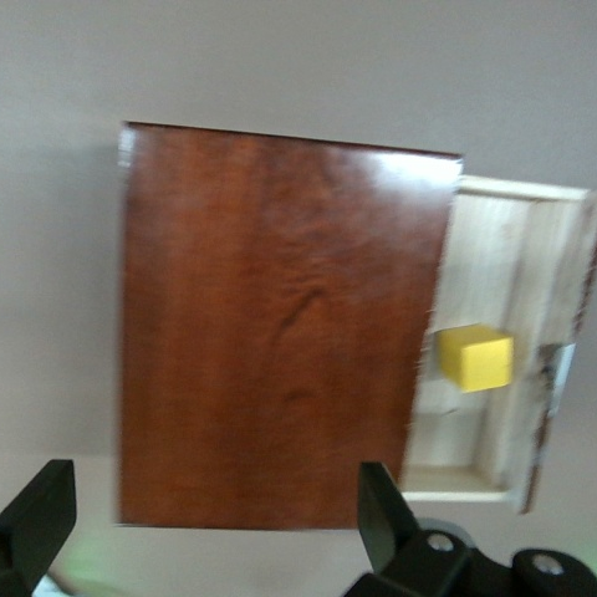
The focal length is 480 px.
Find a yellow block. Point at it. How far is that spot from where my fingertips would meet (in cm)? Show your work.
Where the fingertips would meet: pixel (216, 486), depth ≈ 16.4 cm
Yellow block: pixel (475, 353), depth ≈ 45.8 cm
Forward = object depth − fingertip depth = 45.8 − 16.4 = 29.4 cm
Right of the fingertips ≈ 22.9 cm
Down from the fingertips ≈ -1.5 cm
Distance = √(forward² + right² + down²) = √(29.4² + 22.9² + (-1.5)²) = 37.3 cm
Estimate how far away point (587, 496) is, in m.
0.713
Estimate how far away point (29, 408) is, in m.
0.622
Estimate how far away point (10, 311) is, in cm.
59.0
